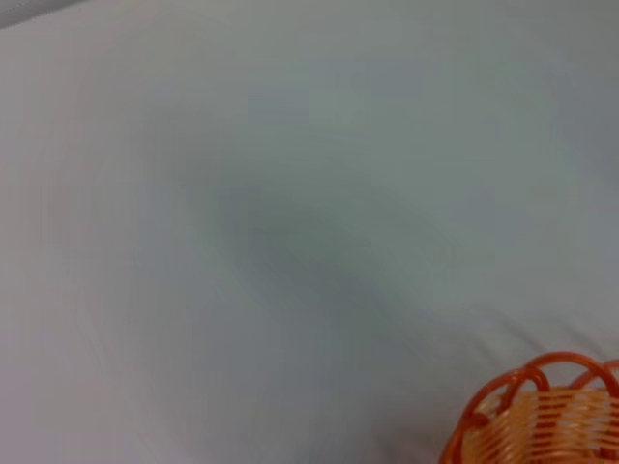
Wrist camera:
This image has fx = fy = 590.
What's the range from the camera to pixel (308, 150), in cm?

33.0 centimetres

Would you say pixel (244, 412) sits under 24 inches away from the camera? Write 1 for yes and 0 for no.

1

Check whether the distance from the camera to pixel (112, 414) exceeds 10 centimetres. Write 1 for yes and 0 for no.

1

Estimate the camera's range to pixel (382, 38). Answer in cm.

39.5 centimetres

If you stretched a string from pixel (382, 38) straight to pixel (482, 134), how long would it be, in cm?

9.8 centimetres

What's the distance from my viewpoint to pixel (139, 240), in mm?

287 millimetres

